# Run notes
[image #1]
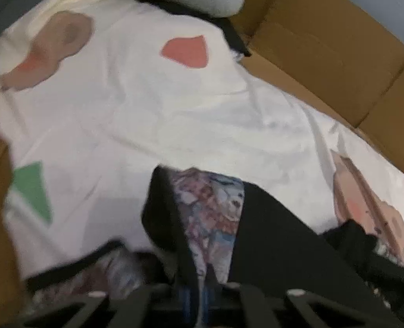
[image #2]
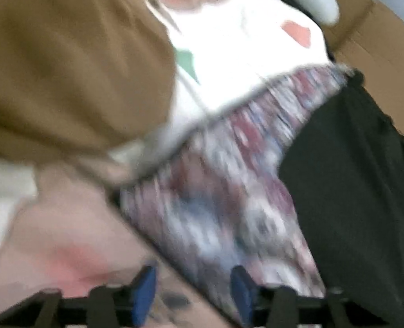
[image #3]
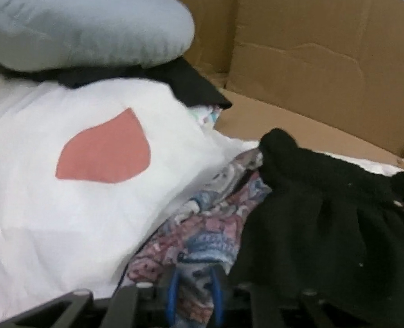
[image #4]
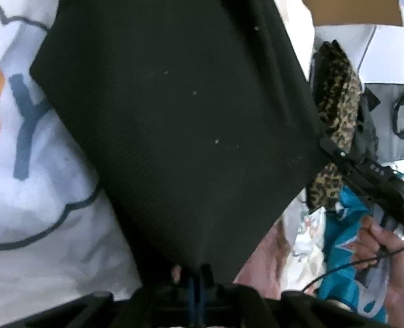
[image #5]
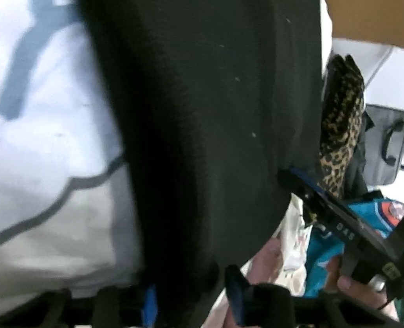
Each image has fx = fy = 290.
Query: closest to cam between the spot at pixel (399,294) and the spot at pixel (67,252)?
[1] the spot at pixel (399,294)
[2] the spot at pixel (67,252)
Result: 2
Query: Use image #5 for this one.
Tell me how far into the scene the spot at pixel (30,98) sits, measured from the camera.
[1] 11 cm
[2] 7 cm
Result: 2
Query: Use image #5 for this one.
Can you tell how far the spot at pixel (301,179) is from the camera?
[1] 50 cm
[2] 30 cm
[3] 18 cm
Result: 2
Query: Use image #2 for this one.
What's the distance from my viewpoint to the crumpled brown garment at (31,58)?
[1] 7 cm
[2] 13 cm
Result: 2
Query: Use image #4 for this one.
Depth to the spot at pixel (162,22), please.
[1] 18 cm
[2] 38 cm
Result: 1
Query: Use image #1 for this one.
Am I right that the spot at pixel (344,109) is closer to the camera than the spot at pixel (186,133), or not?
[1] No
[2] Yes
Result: 1
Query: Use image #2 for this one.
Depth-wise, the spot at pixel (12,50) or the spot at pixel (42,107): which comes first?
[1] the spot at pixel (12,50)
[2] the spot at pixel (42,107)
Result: 1
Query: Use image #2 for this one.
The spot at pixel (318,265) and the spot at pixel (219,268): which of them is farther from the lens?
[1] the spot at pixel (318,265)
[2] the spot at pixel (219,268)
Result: 1
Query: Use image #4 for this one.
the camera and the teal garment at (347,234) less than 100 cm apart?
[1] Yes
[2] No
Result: 1
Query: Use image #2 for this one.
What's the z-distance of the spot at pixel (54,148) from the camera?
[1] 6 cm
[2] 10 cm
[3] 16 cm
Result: 3
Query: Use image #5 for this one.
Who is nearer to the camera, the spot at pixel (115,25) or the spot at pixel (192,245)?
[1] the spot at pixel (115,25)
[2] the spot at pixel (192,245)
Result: 1
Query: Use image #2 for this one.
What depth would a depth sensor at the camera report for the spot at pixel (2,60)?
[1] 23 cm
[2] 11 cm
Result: 2
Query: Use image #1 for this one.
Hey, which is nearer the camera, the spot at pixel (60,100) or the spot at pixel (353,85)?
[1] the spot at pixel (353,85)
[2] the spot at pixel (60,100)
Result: 2
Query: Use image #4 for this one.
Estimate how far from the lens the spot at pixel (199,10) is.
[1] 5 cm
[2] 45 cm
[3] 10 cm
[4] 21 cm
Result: 4
